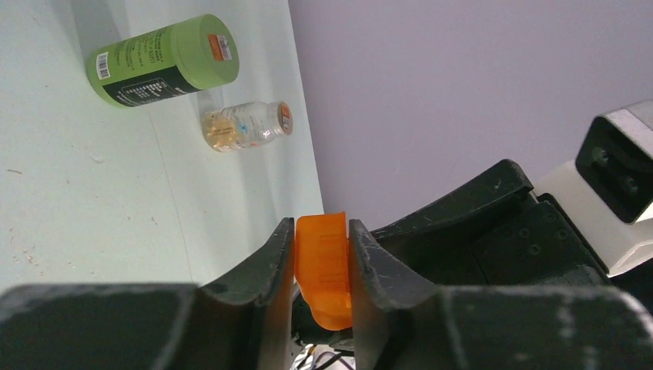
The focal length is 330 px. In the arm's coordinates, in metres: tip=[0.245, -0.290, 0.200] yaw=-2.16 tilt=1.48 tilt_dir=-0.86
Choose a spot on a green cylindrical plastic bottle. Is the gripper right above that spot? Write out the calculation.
Green cylindrical plastic bottle: pixel (173, 62)
Going straight down, the gripper lands at: (36, 257)
Gap right in the image ≈ -0.004 m
Gap up in the image ≈ 0.131 m
Image right, in the arm's axes = (cos(yaw), sin(yaw)) = (cos(-2.16), sin(-2.16)) = (-0.556, -0.831)
Image up, in the arm's axes = (-sin(yaw), cos(yaw)) = (0.831, -0.556)
Move = gap right * image right + gap up * image up = -0.004 * (-0.556, -0.831) + 0.131 * (0.831, -0.556) = (0.111, -0.070) m
Goal = tip + move = (0.245, -0.290) + (0.111, -0.070) = (0.356, -0.360) m
Length of the move = sqrt(0.111^2 + (-0.070)^2) = 0.131 m
Lined up (within 0.02 m)? 0.131 >= 0.02, so no
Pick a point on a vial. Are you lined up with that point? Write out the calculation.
Vial: pixel (243, 126)
Going straight down, the gripper lands at: (36, 257)
Gap right in the image ≈ 0.124 m
Gap up in the image ≈ 0.162 m
Image right, in the arm's axes = (cos(yaw), sin(yaw)) = (cos(-2.16), sin(-2.16)) = (-0.556, -0.831)
Image up, in the arm's axes = (-sin(yaw), cos(yaw)) = (0.831, -0.556)
Move = gap right * image right + gap up * image up = 0.124 * (-0.556, -0.831) + 0.162 * (0.831, -0.556) = (0.066, -0.193) m
Goal = tip + move = (0.245, -0.290) + (0.066, -0.193) = (0.311, -0.483) m
Length of the move = sqrt(0.066^2 + (-0.193)^2) = 0.204 m
Lined up (within 0.02 m)? 0.204 >= 0.02, so no
